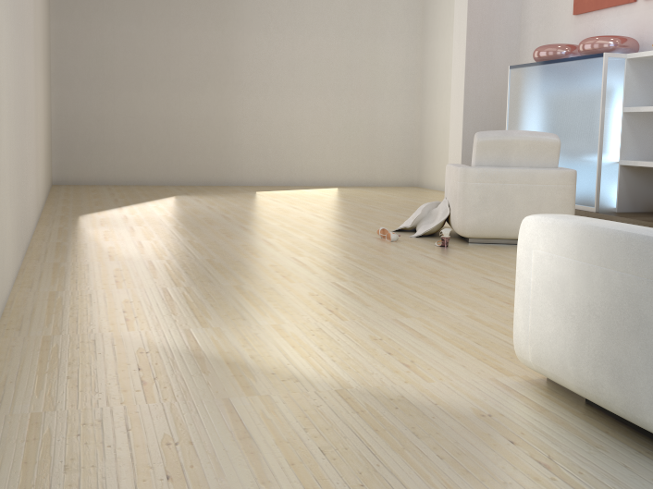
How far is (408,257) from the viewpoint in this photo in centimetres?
541

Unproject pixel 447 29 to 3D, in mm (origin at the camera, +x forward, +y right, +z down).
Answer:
(11616, 1726, -3081)

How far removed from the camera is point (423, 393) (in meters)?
2.58

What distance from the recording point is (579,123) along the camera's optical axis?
24.3 ft

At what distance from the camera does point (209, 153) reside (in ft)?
38.7

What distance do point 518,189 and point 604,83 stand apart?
5.78 ft

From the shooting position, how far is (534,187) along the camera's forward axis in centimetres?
600

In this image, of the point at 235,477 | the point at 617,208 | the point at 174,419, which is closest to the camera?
the point at 235,477

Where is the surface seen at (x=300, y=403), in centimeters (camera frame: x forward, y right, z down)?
(246, -8, 47)

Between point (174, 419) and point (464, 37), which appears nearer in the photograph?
point (174, 419)

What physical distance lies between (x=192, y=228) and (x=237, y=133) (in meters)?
5.40

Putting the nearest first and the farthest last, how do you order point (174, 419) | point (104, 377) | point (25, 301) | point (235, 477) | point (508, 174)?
point (235, 477) → point (174, 419) → point (104, 377) → point (25, 301) → point (508, 174)

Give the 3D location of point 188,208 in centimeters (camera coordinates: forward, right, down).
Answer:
(839, -141, -37)

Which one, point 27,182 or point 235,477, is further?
point 27,182

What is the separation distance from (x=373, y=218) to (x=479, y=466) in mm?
5856

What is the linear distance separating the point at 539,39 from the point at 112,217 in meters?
5.19

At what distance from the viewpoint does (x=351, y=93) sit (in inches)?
484

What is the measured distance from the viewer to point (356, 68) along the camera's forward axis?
40.2 feet

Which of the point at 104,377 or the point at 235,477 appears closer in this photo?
the point at 235,477

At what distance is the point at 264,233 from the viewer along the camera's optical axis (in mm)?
6501

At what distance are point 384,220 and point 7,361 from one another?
515 cm

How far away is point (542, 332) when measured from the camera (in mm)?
2536

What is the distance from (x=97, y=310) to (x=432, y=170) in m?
9.04
